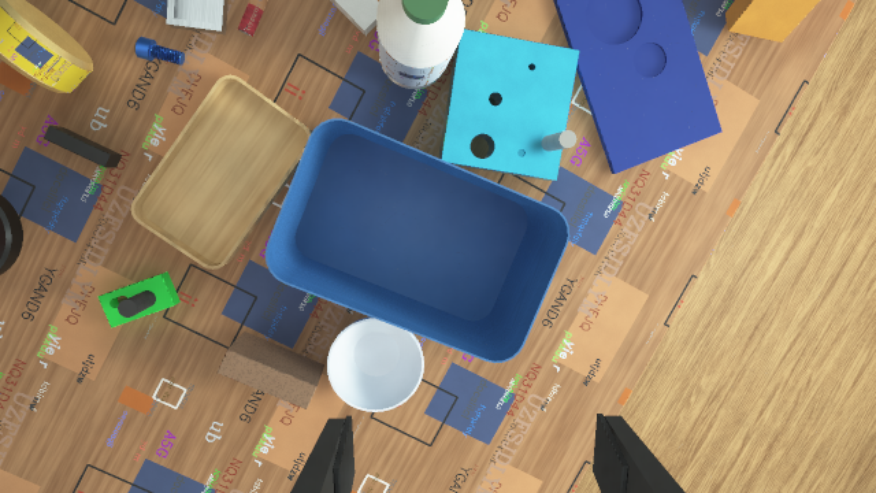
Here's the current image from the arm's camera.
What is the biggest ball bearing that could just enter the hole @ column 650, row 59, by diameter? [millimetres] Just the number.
33
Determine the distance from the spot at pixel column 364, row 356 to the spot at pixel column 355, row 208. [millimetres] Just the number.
144
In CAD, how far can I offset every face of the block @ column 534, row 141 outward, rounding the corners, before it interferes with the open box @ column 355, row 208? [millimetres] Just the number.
4
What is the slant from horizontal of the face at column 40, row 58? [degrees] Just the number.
41
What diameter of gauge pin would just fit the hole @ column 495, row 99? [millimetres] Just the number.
12
